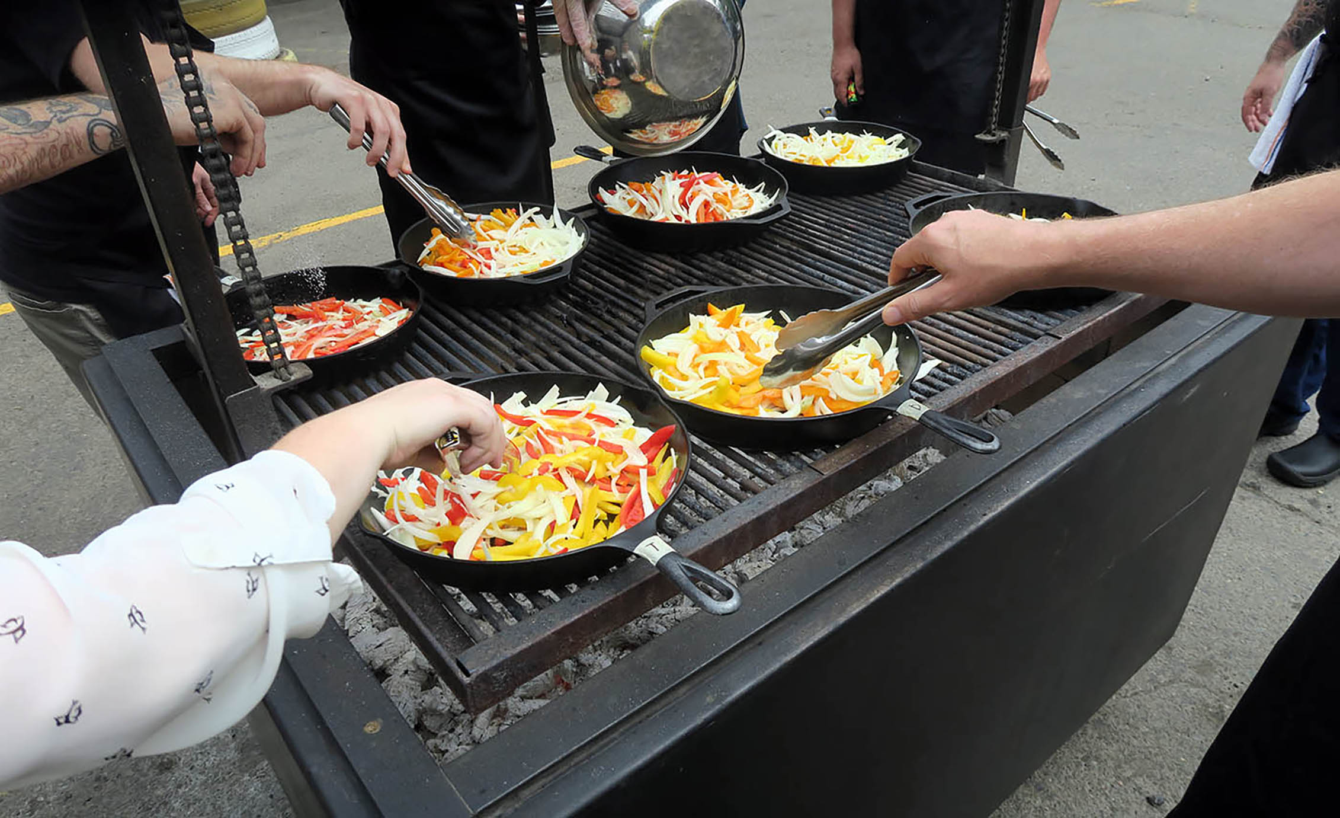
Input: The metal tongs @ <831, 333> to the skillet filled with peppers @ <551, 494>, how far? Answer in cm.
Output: approximately 36.0 centimetres
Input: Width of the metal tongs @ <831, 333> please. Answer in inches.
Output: approximately 1.9 inches
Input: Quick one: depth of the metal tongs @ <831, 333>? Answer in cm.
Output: approximately 117.3 centimetres
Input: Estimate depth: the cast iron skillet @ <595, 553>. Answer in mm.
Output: approximately 927 millimetres
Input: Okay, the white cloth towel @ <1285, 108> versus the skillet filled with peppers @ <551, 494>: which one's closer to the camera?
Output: the skillet filled with peppers
